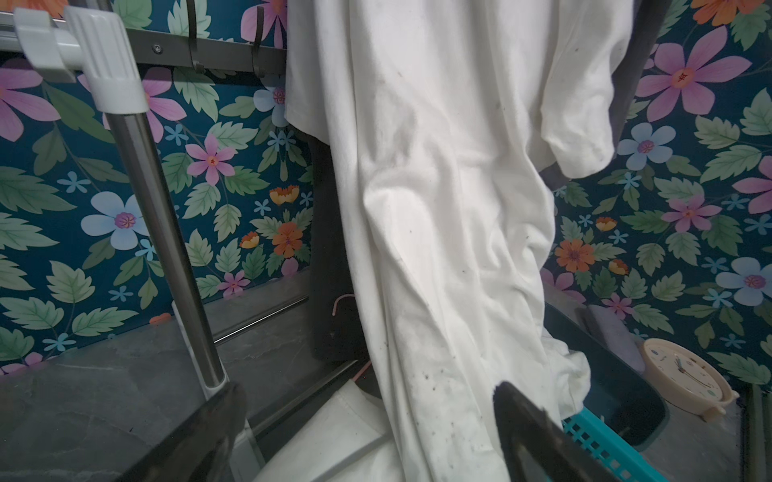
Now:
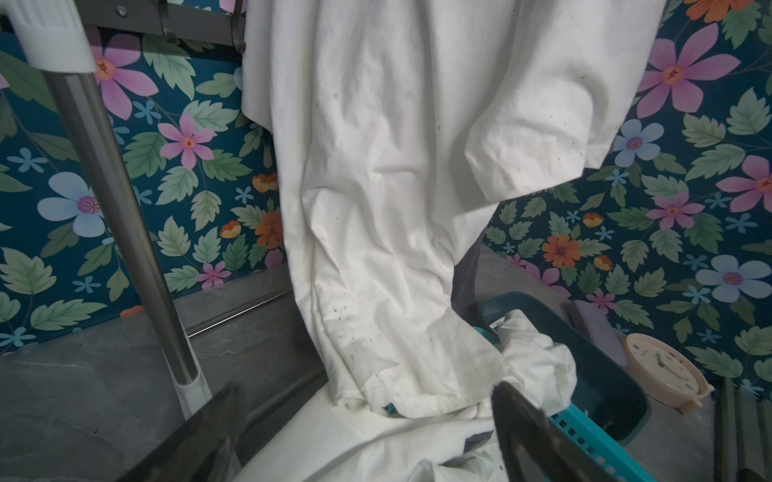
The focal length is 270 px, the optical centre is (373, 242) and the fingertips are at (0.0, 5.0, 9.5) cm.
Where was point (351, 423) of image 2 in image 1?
[368, 423]
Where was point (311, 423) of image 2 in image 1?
[329, 423]
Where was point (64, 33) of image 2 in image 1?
[126, 82]
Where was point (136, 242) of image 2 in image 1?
[174, 253]
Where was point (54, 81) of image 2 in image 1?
[114, 121]
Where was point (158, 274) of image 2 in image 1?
[191, 281]
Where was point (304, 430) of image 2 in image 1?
[323, 430]
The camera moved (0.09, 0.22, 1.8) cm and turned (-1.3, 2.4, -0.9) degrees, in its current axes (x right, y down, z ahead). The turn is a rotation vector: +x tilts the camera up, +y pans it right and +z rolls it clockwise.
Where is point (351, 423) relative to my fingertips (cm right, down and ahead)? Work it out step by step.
Match in image 1: (368, 423)
Lens distortion: small
Corrected for the turn = (368, 423) rotated by (1.3, -2.4, 0.9) degrees = (354, 414)
Parallax in y = 414 - 423 = -9 px, too small to triangulate
Depth by eye ≈ 26.8 cm
Right of the camera ≈ -2.1 cm
Down from the camera ≈ 16.9 cm
Offset = (right, down, depth) - fingertips = (-2.1, 16.9, 26.8) - (0.0, 5.0, 9.5) = (-2.1, 11.9, 17.3) cm
If I closed now, would that point be between the fingertips? no
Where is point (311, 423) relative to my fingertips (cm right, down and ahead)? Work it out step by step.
Match in image 1: (329, 423)
Lens distortion: small
Corrected for the turn = (329, 423) rotated by (1.3, -2.4, 0.9) degrees = (315, 415)
Parallax in y = 415 - 423 = -8 px, too small to triangulate
Depth by eye ≈ 25.9 cm
Right of the camera ≈ -5.9 cm
Down from the camera ≈ 16.3 cm
Offset = (right, down, depth) - fingertips = (-5.9, 16.3, 25.9) - (0.0, 5.0, 9.5) = (-5.9, 11.3, 16.4) cm
If I closed now, would that point be between the fingertips? no
